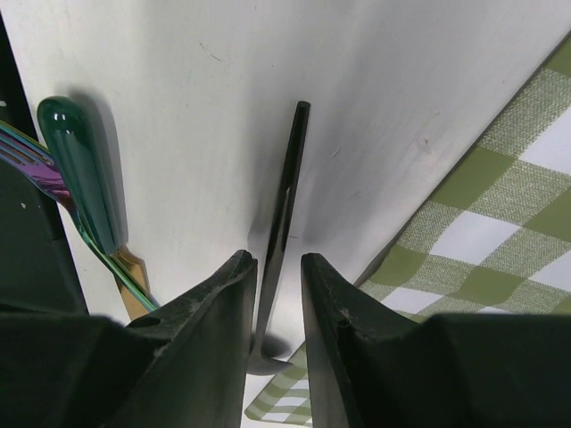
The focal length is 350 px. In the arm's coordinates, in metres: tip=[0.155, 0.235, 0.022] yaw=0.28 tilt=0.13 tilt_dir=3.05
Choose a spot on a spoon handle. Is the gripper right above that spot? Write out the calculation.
Spoon handle: pixel (290, 178)
Spot straight below the gripper: (278, 250)
Gap right in the image ~ 0.004 m
Gap up in the image ~ 0.040 m
Image right, in the arm's axes = (cos(yaw), sin(yaw)) = (cos(0.28), sin(0.28)) = (0.961, 0.276)
Image up, in the arm's axes = (-sin(yaw), cos(yaw)) = (-0.276, 0.961)
Move = gap right * image right + gap up * image up = 0.004 * (0.961, 0.276) + 0.040 * (-0.276, 0.961) = (-0.007, 0.040) m
Target = tip + move = (0.155, 0.235) + (-0.007, 0.040) = (0.148, 0.275) m
Distance to move = sqrt((-0.007)**2 + 0.040**2) = 0.041 m
Lined up (within 0.02 m)? 0.041 >= 0.02, so no
